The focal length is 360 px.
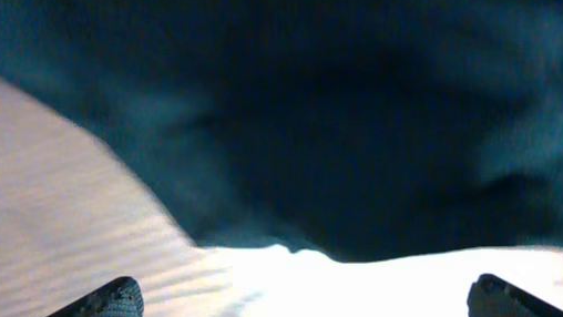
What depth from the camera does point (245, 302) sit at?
0.180 m

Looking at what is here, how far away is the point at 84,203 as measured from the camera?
6.29 inches

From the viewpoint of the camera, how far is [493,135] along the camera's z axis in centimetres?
14.9

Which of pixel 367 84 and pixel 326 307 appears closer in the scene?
pixel 367 84

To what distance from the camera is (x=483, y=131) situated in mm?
149

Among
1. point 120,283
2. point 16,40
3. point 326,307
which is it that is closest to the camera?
point 120,283

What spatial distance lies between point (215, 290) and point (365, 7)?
0.470ft

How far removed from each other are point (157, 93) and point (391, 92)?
92 mm

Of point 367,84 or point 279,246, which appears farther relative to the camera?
point 279,246

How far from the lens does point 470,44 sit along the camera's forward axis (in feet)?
0.453

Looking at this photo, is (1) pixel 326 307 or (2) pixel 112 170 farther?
(1) pixel 326 307

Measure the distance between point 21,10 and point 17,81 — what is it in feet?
0.085

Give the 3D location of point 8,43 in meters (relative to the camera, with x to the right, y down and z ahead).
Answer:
(-0.099, -0.041, 0.138)

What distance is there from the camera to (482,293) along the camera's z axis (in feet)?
0.280

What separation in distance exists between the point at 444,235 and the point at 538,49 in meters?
0.090

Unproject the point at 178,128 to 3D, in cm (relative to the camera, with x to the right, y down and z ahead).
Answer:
(-4.1, -1.2, 14.9)

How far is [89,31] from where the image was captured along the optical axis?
0.136 metres

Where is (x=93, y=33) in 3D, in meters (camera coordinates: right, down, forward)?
(-0.068, -0.045, 0.136)

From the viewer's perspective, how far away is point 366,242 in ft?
0.548

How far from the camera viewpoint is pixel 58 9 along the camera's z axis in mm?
134

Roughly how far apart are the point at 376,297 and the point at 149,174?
0.125 meters

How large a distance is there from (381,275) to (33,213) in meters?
0.161

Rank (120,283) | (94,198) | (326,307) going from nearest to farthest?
1. (120,283)
2. (94,198)
3. (326,307)
